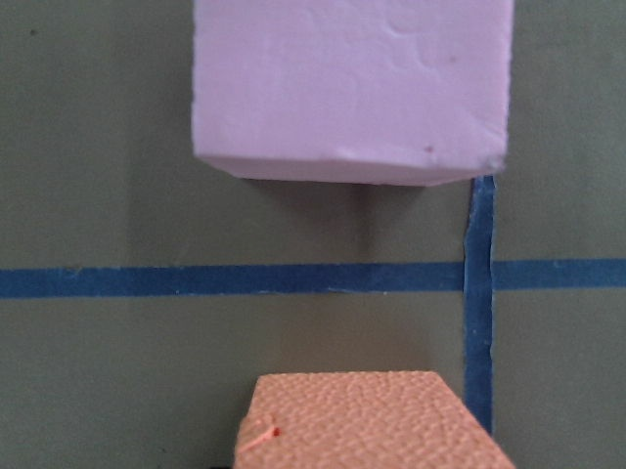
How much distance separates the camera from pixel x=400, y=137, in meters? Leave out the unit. 0.089
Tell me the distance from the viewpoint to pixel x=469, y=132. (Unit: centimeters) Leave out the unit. 9.0
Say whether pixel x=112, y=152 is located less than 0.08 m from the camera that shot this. no
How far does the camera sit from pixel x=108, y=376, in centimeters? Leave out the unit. 15.1
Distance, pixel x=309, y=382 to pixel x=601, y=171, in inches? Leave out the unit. 4.7
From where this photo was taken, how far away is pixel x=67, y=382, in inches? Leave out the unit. 5.9
